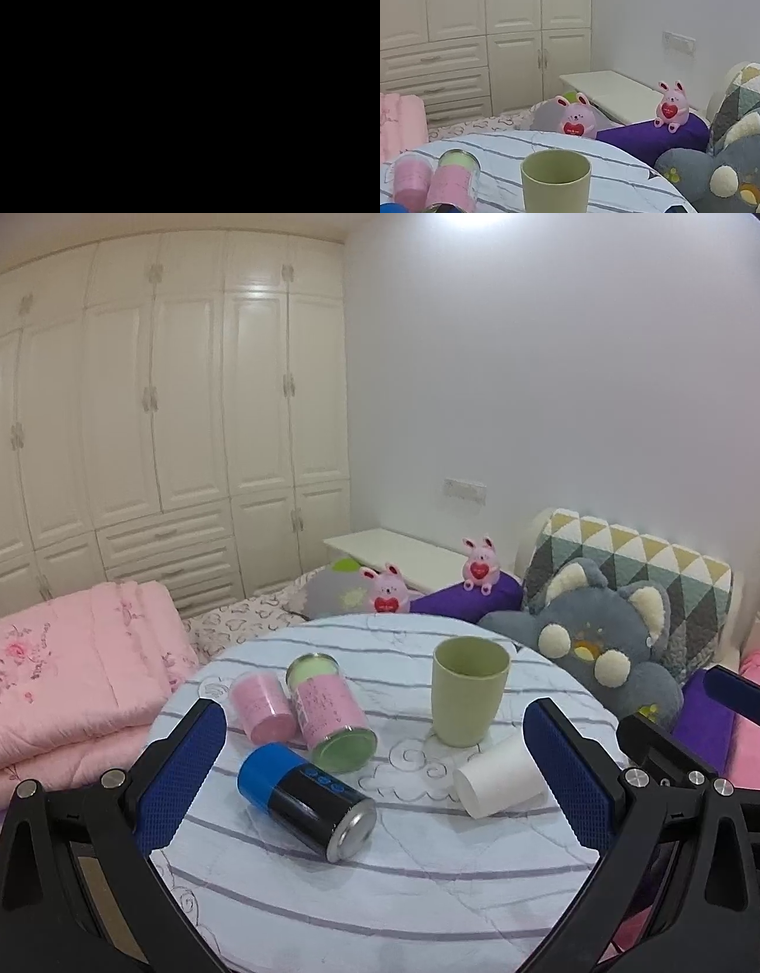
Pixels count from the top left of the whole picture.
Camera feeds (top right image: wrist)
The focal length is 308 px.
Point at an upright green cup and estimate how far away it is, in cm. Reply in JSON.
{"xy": [554, 195], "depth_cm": 30.6}
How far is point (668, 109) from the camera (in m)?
0.96
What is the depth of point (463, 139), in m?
0.60
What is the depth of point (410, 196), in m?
0.38
